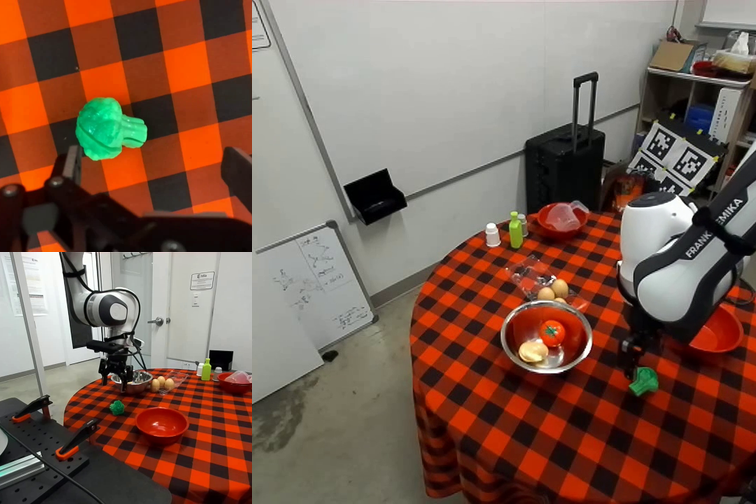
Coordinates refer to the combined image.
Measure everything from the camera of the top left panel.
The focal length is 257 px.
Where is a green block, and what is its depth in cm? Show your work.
Position in the image: (102, 129)
Edge pixels: (97, 98), (120, 152)
Size in pixels = sqrt((120 - 97)^2 + (152 - 98)^2) = 59 px
True size ≈ 5.0 cm
Depth = focal length * true size / size in pixels = 257 * 5.0 / 59 = 21.8 cm
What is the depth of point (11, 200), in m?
0.10
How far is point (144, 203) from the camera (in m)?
0.26
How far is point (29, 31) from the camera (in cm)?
23.2
